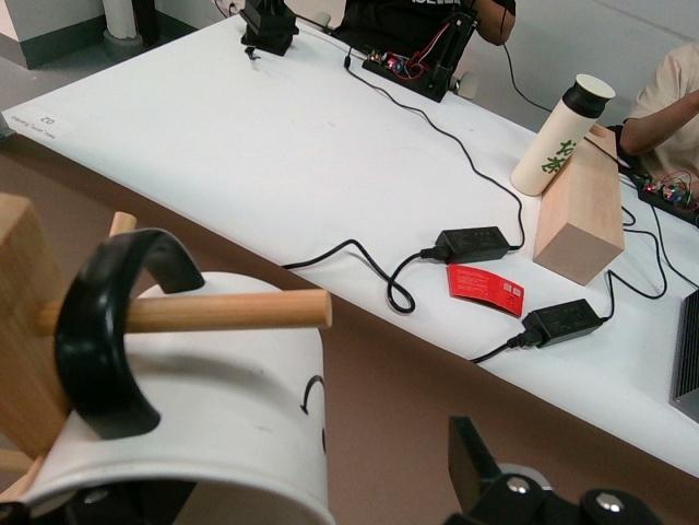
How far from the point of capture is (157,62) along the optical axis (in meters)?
0.758

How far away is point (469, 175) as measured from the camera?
79.2 cm

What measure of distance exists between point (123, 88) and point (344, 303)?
0.525m

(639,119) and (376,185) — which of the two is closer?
(376,185)

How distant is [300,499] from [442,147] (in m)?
0.795

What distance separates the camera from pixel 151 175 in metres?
0.582

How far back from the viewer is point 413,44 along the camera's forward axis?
1.228m

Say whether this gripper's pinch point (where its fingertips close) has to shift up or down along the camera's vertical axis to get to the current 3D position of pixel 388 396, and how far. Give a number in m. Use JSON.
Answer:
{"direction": "down", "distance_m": 0.078}

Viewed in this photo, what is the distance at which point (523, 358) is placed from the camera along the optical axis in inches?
21.72

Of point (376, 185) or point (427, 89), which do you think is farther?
point (427, 89)

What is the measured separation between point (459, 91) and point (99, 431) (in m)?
1.356

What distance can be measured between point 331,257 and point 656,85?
1304 mm

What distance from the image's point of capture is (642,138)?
1252 mm

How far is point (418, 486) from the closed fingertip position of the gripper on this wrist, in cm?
29.5

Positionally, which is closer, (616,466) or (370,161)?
(616,466)

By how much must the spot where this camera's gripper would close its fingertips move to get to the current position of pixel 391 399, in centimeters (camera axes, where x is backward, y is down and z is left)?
(-29.3, 8.1, -5.2)

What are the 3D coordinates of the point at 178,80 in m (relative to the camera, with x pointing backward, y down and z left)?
(-0.741, -0.329, 0.308)

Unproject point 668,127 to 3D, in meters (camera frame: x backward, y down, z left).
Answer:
(-1.183, -0.394, -0.891)

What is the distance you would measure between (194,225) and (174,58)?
431mm

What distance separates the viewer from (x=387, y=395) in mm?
459

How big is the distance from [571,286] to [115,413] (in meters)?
0.697

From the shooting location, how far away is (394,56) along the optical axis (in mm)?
970

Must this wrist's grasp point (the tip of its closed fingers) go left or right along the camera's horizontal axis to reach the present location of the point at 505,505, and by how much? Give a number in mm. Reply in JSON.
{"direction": "right", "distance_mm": 45}

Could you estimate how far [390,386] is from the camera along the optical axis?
1.529 feet

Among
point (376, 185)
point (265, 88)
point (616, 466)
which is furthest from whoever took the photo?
point (265, 88)

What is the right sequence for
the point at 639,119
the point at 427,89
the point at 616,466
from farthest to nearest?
1. the point at 639,119
2. the point at 427,89
3. the point at 616,466

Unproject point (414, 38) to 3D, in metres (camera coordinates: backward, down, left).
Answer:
(-1.223, -0.664, -0.179)
